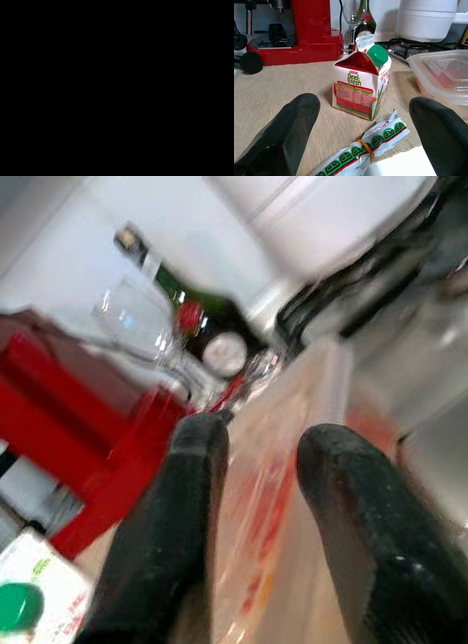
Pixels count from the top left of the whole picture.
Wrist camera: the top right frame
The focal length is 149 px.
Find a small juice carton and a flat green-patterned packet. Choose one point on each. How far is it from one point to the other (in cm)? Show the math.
Small juice carton: pixel (360, 86), depth ≈ 19.9 cm
Flat green-patterned packet: pixel (362, 152), depth ≈ 14.3 cm
Gap across the image ≈ 6.5 cm
Depth gap = 19.9 − 14.3 = 5.6 cm
Straight-line distance = √(gap across the image² + depth gap²) = √(6.5² + 5.6²) = 8.6 cm
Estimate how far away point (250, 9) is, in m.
0.331
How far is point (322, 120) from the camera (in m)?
0.211
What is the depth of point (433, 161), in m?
0.077
